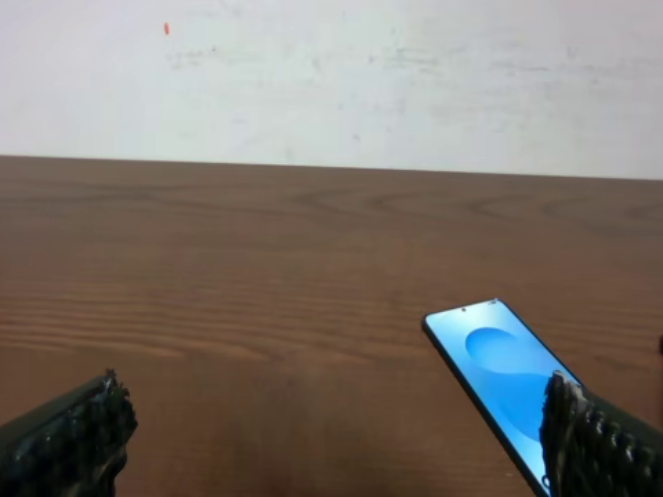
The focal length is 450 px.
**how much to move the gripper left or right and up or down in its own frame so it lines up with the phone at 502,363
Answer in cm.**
Right: 11.4 cm, then down: 14.1 cm.

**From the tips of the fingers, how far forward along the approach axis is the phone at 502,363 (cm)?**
17.9 cm.

